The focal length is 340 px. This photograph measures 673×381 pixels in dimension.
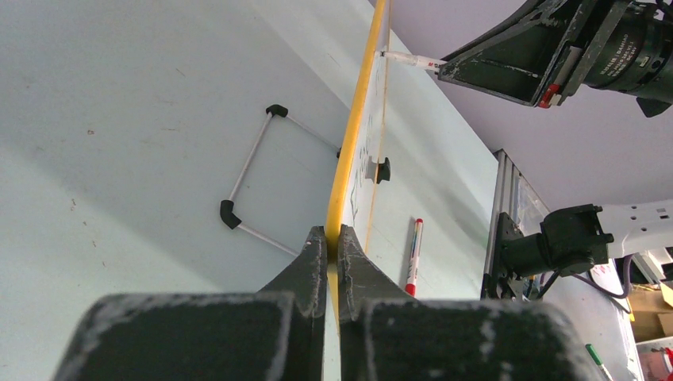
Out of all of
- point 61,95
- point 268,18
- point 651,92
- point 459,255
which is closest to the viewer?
point 61,95

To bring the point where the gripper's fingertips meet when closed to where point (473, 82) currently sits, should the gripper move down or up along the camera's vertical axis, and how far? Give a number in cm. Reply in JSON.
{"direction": "up", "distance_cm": 11.3}

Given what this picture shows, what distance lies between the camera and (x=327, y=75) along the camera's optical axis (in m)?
0.479

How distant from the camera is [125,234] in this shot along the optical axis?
244mm

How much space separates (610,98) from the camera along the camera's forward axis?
646 mm

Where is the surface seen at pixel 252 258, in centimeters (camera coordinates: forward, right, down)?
(29.8, -7.5, 5.9)

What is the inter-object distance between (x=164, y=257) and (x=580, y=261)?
52.2 cm

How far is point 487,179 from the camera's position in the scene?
2.262 ft

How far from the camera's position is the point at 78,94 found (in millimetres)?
263

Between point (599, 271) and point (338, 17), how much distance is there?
85.2cm

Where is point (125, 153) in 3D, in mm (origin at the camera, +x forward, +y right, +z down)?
(267, -168, -29)

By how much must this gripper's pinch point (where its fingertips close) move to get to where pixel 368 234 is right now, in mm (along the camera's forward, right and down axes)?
(247, 36, 31)

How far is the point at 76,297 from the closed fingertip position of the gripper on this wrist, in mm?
182

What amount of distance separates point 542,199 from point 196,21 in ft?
2.689

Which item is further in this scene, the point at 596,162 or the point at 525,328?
the point at 596,162

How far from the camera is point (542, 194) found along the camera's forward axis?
81.8 cm

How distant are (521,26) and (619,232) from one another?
352mm

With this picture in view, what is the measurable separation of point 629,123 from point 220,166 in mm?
761

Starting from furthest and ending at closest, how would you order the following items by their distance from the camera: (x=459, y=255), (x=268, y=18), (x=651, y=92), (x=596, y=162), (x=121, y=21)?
(x=596, y=162), (x=459, y=255), (x=268, y=18), (x=121, y=21), (x=651, y=92)

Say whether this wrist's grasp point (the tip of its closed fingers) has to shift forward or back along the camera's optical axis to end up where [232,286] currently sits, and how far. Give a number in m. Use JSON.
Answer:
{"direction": "forward", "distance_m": 0.119}

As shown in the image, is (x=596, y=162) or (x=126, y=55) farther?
(x=596, y=162)

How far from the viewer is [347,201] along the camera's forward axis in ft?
0.496

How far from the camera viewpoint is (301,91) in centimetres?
43.1

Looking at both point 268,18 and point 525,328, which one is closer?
point 525,328

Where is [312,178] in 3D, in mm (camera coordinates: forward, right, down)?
(382, -30, -14)

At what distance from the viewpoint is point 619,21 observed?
0.250 metres

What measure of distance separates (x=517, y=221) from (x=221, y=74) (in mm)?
609
